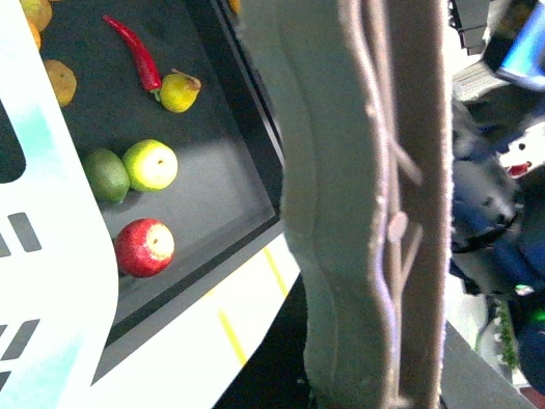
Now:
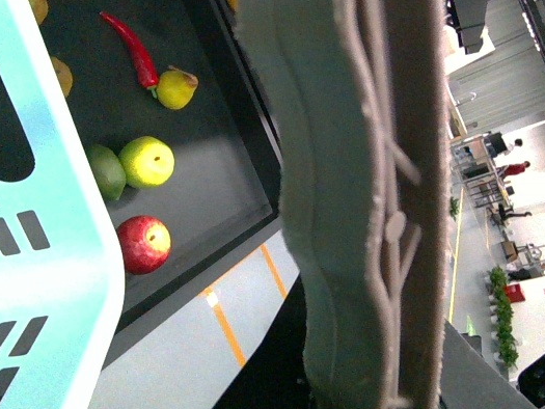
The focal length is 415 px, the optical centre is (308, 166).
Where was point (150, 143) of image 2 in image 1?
[153, 146]
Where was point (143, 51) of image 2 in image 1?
[146, 54]
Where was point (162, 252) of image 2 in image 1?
[165, 255]
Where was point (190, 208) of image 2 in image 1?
[193, 210]
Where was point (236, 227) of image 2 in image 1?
[239, 230]
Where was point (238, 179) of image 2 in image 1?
[241, 181]
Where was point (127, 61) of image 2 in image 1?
[130, 65]
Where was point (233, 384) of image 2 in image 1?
on the gripper
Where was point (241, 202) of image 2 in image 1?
[244, 205]
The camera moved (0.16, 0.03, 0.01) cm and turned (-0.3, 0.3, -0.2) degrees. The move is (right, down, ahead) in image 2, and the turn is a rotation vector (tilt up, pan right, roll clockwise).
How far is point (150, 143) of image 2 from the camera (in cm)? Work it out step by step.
Match in image 1: (153, 146)
Lens distortion: small
Corrected for the turn = (153, 146) rotated by (0.3, -0.3, 0.2) degrees = (151, 143)
Disparity in x = 151 - 150 = 1 px, too small to triangulate
Estimated depth ~ 61.4 cm
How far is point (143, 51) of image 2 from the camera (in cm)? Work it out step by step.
Match in image 1: (146, 54)
Lens distortion: small
Corrected for the turn = (146, 54) rotated by (0.3, -0.3, 0.2) degrees = (144, 51)
Disparity in x = 144 - 143 = 1 px, too small to triangulate
Estimated depth ~ 71.5 cm
